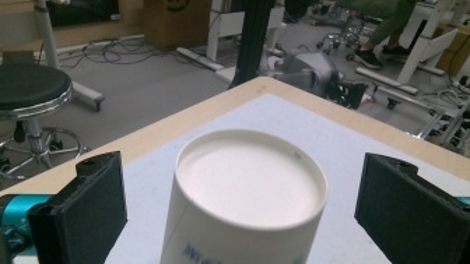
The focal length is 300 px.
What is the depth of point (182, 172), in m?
0.10
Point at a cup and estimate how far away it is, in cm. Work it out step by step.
Location: (249, 190)
Opposite edges: (167, 225), (307, 251)
Size in the image = sqrt((307 - 167)^2 + (251 - 225)^2) = 142 px
Physical size ≈ 4.9 cm
Distance = focal length * physical size / size in the image = 300 * 4.9 / 142 = 10.4 cm
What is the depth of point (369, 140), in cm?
50.2
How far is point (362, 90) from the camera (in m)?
1.80
